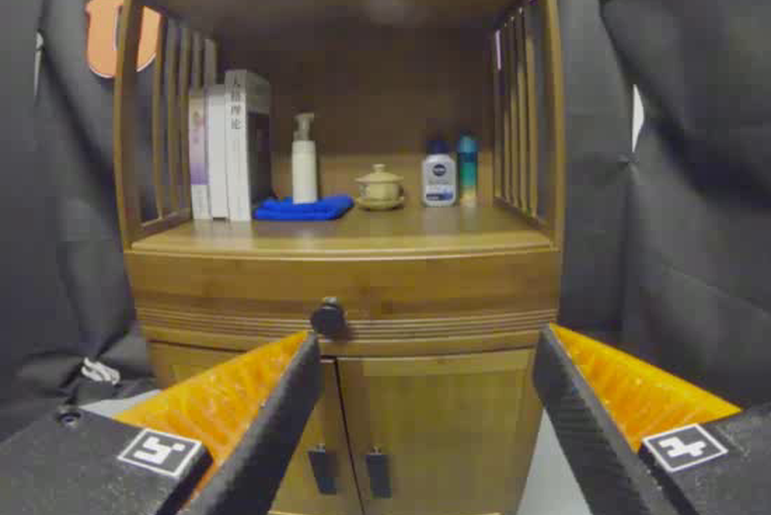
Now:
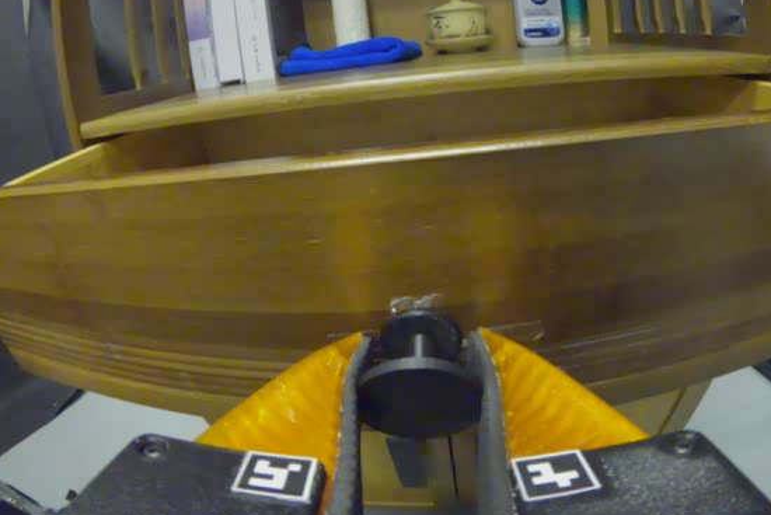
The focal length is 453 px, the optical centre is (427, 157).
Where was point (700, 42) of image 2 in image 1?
[528, 219]
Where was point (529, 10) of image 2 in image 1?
[431, 180]
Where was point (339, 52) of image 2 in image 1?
[295, 208]
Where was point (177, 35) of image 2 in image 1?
[182, 176]
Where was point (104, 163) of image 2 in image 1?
[147, 270]
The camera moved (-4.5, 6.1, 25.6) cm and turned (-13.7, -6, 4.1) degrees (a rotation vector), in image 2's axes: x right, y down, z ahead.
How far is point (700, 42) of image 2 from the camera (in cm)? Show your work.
In image 1: (528, 219)
Lens distortion: too large to triangulate
Estimated depth ≈ 34.9 cm
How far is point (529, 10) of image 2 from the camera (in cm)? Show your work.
In image 1: (431, 180)
Lens distortion: too large to triangulate
Estimated depth ≈ 54.5 cm
